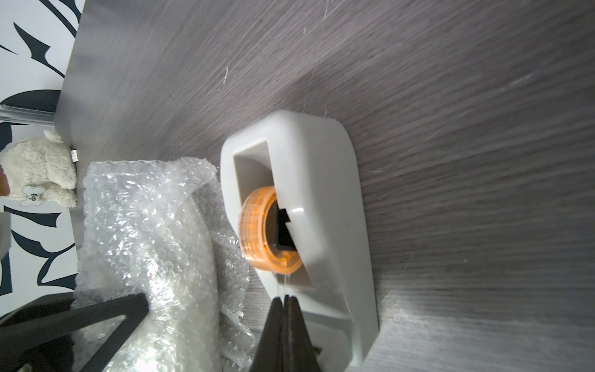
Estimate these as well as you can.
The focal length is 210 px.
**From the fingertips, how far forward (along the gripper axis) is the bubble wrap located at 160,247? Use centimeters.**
5.1

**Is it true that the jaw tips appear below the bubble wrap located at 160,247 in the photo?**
Yep

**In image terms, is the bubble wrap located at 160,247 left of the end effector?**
Yep

